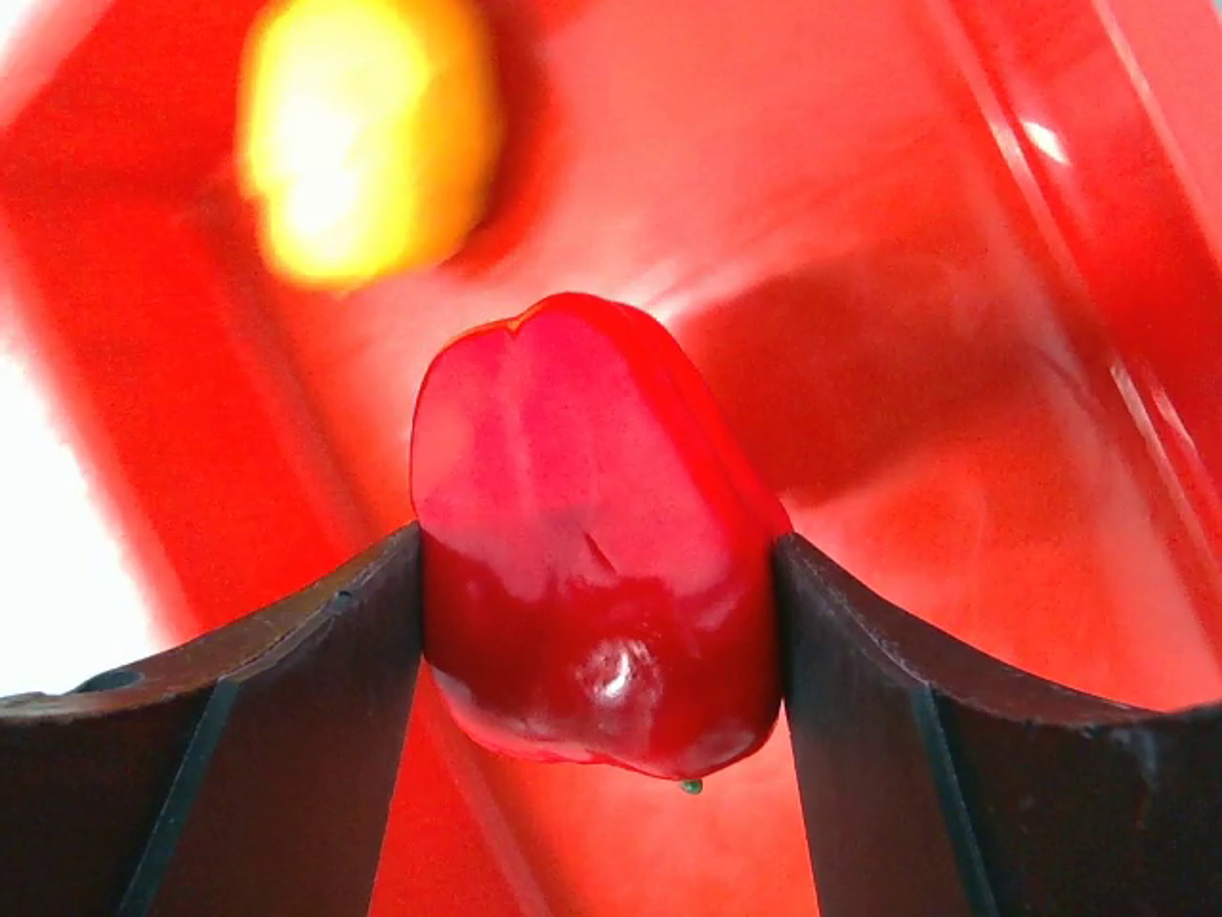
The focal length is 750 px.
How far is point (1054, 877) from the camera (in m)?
0.06
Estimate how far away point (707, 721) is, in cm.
12.0
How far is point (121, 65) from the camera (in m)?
0.21
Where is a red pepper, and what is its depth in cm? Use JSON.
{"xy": [600, 524], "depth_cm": 12.4}
